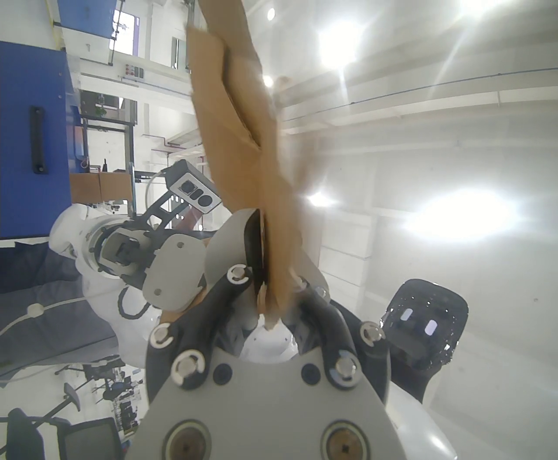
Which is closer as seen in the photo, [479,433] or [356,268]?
[479,433]

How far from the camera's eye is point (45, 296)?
49.6cm

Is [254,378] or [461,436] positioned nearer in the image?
[254,378]

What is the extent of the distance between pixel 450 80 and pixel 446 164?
155.3cm

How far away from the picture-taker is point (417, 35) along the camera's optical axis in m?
3.441

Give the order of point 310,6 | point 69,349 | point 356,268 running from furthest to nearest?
point 356,268 → point 310,6 → point 69,349

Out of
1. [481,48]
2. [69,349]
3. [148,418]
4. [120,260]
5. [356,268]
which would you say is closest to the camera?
[148,418]

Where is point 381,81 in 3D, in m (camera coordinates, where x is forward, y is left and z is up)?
(4.522, -2.495, 3.359)

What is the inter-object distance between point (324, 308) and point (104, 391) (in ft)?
20.113

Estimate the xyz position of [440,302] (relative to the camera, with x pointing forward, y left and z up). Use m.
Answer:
(0.458, -0.388, -0.166)

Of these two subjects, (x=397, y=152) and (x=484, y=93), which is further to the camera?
(x=397, y=152)

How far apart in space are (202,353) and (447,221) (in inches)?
211.78

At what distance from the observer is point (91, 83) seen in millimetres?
4513

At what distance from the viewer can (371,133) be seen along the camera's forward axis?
17.430ft

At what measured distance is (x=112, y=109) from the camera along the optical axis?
6096 mm

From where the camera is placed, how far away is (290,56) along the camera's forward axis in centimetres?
495.0

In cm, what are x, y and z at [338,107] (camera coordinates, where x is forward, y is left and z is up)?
(529.5, -175.2, 316.8)

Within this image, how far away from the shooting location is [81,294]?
541 mm

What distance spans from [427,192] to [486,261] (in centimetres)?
169.2

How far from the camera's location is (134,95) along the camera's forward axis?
502.1 centimetres

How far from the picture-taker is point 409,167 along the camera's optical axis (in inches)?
183.20

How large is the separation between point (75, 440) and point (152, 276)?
1.736 meters

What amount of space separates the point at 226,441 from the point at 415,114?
6.088 metres
